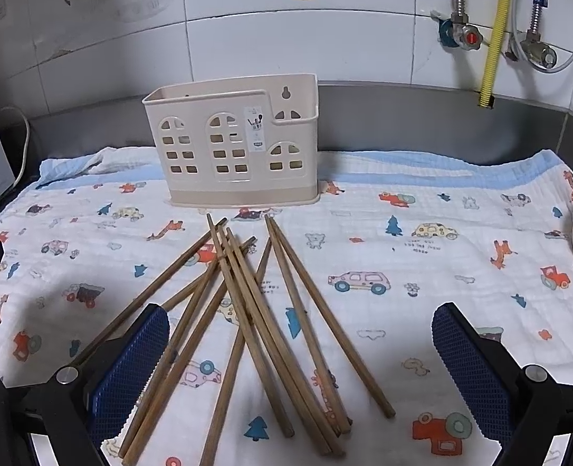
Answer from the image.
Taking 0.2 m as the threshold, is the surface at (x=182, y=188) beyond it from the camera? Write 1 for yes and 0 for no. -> 1
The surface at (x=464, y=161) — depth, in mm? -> 462 mm
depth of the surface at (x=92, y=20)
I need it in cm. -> 37.6 cm
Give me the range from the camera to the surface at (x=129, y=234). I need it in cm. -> 36.1 cm
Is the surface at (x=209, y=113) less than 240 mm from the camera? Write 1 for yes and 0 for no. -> 0
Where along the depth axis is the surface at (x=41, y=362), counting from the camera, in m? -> 0.222 m
